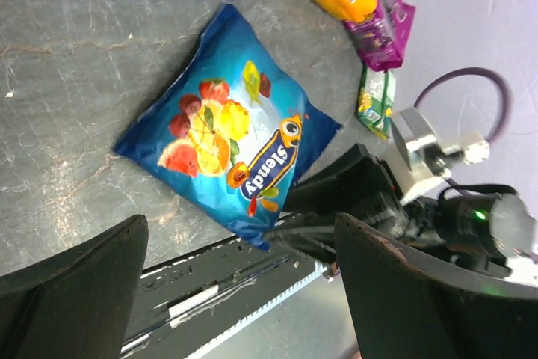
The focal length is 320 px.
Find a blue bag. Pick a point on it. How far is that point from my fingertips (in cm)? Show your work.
Where the fingertips would meet: pixel (239, 221), depth ≈ 14.9 cm
Blue bag: pixel (232, 134), depth ≈ 31.0 cm
Ahead = object depth − fingertip depth = 31.0 − 14.9 = 16.1 cm
Right of the fingertips ≈ -0.8 cm
Down from the fingertips ≈ -6.2 cm
Straight-line distance = √(ahead² + right² + down²) = √(16.1² + (-0.8)² + (-6.2)²) = 17.3 cm
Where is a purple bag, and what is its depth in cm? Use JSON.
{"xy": [379, 35], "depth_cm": 51.9}
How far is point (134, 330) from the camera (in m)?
0.309
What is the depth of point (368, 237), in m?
0.110
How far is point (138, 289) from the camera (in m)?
0.309
